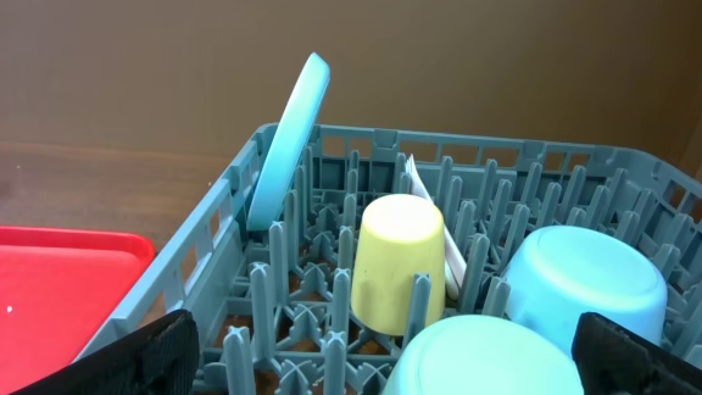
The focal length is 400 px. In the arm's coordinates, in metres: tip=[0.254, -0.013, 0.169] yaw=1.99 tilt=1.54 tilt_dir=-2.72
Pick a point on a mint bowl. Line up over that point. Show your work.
Mint bowl: pixel (489, 363)
Spot straight below the gripper: below the image
Error right in the image ≈ 0.059 m
Error up in the image ≈ 0.067 m
Image right, in the arm's axes = (cos(yaw), sin(yaw)) = (cos(1.99), sin(1.99)) = (-0.407, 0.913)
Image up, in the arm's axes = (-sin(yaw), cos(yaw)) = (-0.913, -0.407)
Move = error right × image right + error up × image up = 0.059 × (-0.407, 0.913) + 0.067 × (-0.913, -0.407) = (-0.085, 0.027) m
Target = tip + move = (0.254, -0.013) + (-0.085, 0.027) = (0.169, 0.014) m
Length of the move = √((-0.085)² + 0.027²) = 0.089 m
Lined up before the move (within 0.02 m)? 0.089 ≥ 0.02, so no
